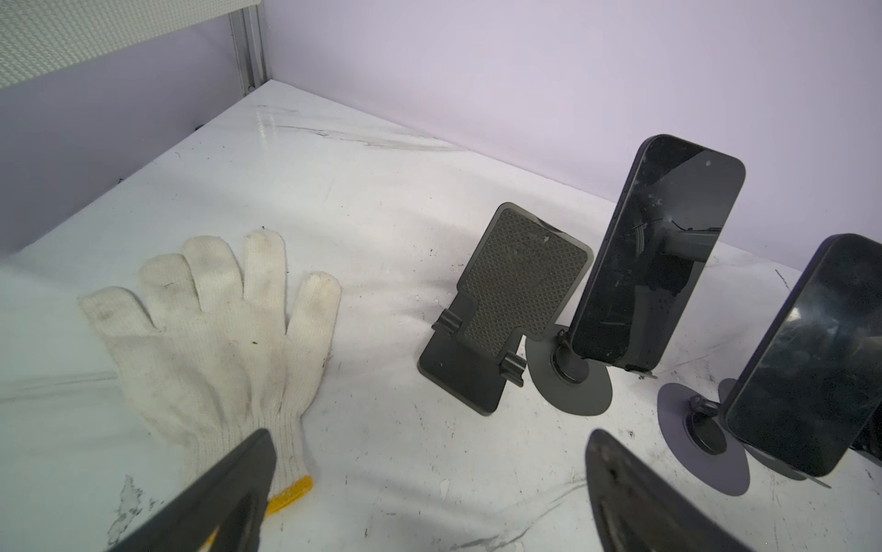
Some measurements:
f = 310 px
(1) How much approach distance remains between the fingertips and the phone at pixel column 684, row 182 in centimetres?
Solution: 13.8 cm
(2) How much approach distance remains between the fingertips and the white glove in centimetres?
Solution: 9.1 cm
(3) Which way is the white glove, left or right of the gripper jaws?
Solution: Left
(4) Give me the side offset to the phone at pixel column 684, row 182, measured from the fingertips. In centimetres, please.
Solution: 16.0 cm right
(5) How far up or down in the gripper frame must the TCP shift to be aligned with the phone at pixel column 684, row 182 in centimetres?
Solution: 4.6 cm up
